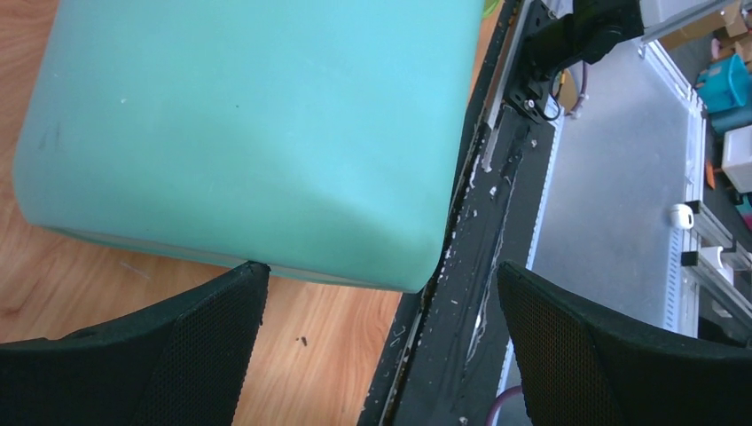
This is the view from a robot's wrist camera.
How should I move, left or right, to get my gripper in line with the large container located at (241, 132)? left
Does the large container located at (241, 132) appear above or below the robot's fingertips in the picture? above
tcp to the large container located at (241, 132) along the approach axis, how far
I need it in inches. 1 in
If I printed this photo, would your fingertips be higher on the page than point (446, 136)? no
